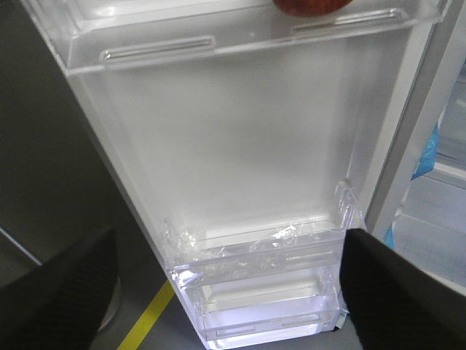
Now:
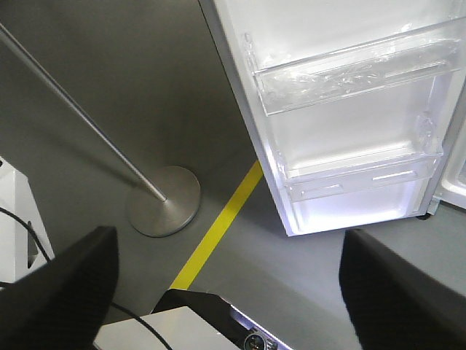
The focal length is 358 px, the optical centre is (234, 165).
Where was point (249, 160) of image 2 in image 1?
hidden
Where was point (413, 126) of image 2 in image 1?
[316, 274]
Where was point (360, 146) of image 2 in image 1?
[272, 286]
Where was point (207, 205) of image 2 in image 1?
[127, 305]
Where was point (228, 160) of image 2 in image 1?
[154, 255]
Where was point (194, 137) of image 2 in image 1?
[123, 227]
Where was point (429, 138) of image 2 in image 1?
[329, 284]
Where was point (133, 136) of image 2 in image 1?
[57, 220]
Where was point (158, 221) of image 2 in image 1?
hidden
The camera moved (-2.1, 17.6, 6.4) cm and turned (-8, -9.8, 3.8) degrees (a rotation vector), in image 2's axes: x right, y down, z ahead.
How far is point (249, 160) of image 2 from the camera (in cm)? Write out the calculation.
Match in image 1: hidden, so can't triangulate
Depth ≈ 131.4 cm
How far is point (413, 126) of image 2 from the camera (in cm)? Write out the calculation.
Match in image 1: (316, 274)
Lens distortion: small
Without the rotation = (316, 274) rotated by (8, 9.8, -3.8) degrees = (386, 218)
Shift in y = 218 − 126 = 92 px
Pixels from centre = 218 − 165 = 53 px
Depth = (focal length × move down − pixels from centre × move ahead) ÷ shift = (358 × 17.6 − 53 × 6.4) ÷ 92 = (6300.8 − 339.2) ÷ 92 = 5961.6 ÷ 92 = 64.8 cm
